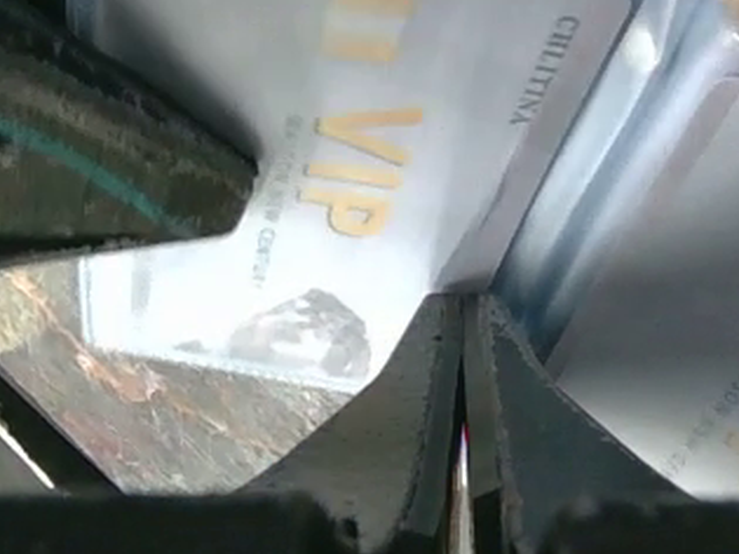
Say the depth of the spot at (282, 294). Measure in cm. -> approx. 15.3 cm
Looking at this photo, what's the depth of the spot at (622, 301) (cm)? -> approx. 13.2 cm
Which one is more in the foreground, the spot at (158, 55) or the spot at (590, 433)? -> the spot at (590, 433)
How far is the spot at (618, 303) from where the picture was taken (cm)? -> approx. 13.2 cm
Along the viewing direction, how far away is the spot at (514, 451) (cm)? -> approx. 8.7 cm
